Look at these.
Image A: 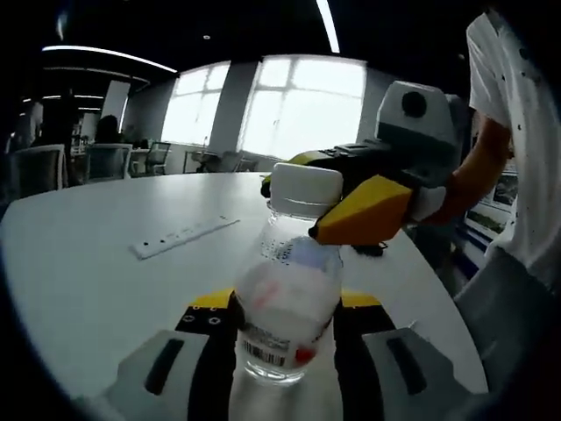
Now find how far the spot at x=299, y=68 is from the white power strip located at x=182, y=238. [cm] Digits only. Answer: 303
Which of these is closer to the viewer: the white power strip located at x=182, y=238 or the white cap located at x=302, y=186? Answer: white cap
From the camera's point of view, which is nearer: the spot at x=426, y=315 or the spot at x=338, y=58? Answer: spot at x=426, y=315
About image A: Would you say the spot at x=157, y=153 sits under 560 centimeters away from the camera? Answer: Yes.
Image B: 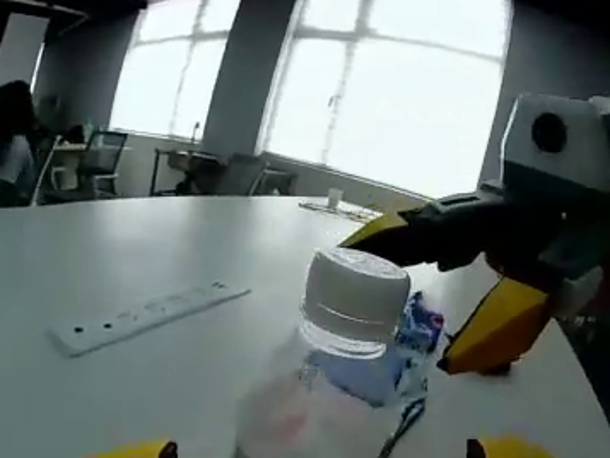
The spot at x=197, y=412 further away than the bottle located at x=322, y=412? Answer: Yes.
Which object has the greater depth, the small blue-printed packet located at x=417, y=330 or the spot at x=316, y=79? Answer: spot at x=316, y=79
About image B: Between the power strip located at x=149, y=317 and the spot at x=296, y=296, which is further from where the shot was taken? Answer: spot at x=296, y=296
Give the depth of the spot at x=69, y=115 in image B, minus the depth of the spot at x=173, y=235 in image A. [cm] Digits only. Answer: 405
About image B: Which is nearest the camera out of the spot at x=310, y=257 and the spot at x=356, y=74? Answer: spot at x=310, y=257
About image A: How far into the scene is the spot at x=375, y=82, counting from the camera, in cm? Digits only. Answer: 193
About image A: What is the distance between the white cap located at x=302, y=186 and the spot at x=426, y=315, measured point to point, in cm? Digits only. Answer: 34
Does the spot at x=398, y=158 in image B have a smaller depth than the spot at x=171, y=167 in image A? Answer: Yes.
